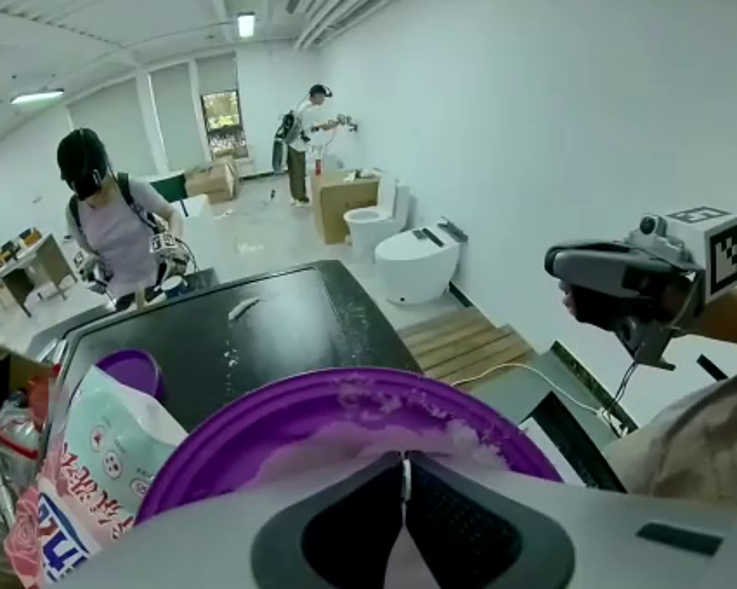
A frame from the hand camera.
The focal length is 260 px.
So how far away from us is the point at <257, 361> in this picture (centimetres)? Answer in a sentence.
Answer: The camera sees the point at <257, 361> at a depth of 31.7cm.
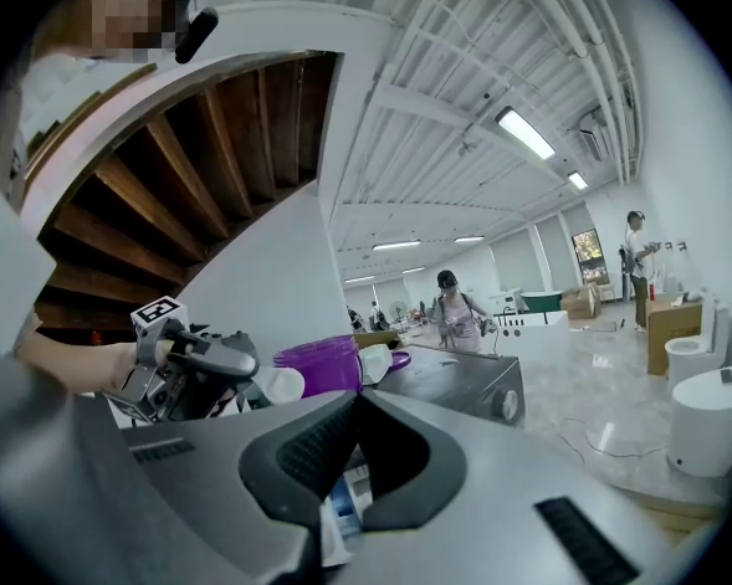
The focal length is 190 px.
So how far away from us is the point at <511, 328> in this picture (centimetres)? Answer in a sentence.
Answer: The camera sees the point at <511, 328> at a depth of 240.6cm.
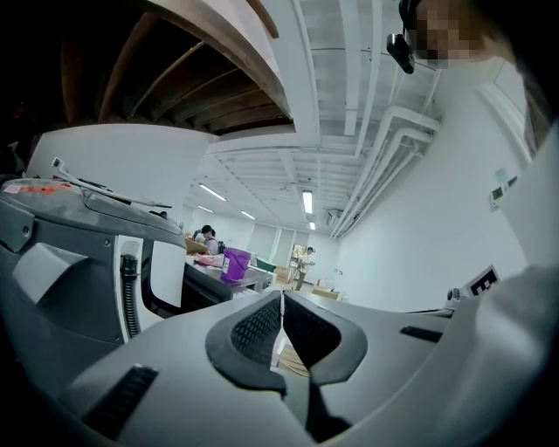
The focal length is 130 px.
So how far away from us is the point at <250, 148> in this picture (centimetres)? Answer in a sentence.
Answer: The camera sees the point at <250, 148> at a depth of 178.0cm.
